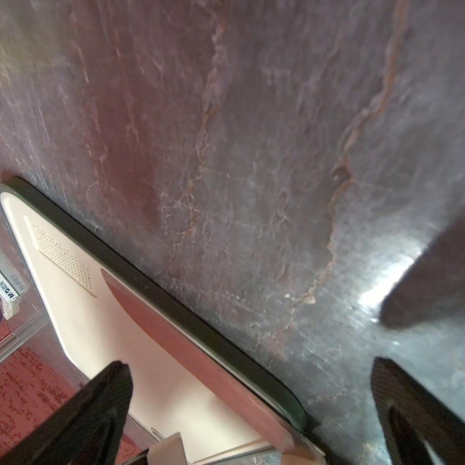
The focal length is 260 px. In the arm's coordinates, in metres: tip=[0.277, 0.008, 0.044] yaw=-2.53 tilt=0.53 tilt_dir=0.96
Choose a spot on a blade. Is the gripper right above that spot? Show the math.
Blade: at (169, 330)
Where the gripper would land: (288, 302)
Error right in the picture ≈ -0.074 m
Error up in the picture ≈ -0.058 m
Picture right, in the arm's axes = (cos(yaw), sin(yaw)) = (cos(-2.53), sin(-2.53)) = (-0.819, -0.574)
Picture up, in the arm's axes = (-sin(yaw), cos(yaw)) = (0.574, -0.819)
Move = error right × picture right + error up × picture up = -0.074 × (-0.819, -0.574) + (-0.058) × (0.574, -0.819) = (0.027, 0.090) m
Goal = tip + move = (0.277, 0.008) + (0.027, 0.090) = (0.304, 0.098) m
Distance to move = √(0.027² + 0.090²) = 0.094 m
Lined up (within 0.02 m)? 0.094 ≥ 0.02, so no
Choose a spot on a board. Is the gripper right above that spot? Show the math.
Board: at (72, 307)
Where the gripper would land: (288, 302)
Error right in the picture ≈ -0.225 m
Error up in the picture ≈ -0.129 m
Picture right, in the arm's axes = (cos(yaw), sin(yaw)) = (cos(-2.53), sin(-2.53)) = (-0.819, -0.574)
Picture up, in the arm's axes = (-sin(yaw), cos(yaw)) = (0.574, -0.819)
Move = error right × picture right + error up × picture up = -0.225 × (-0.819, -0.574) + (-0.129) × (0.574, -0.819) = (0.110, 0.235) m
Goal = tip + move = (0.277, 0.008) + (0.110, 0.235) = (0.387, 0.243) m
Distance to move = √(0.110² + 0.235²) = 0.259 m
Lined up (within 0.02 m)? 0.259 ≥ 0.02, so no
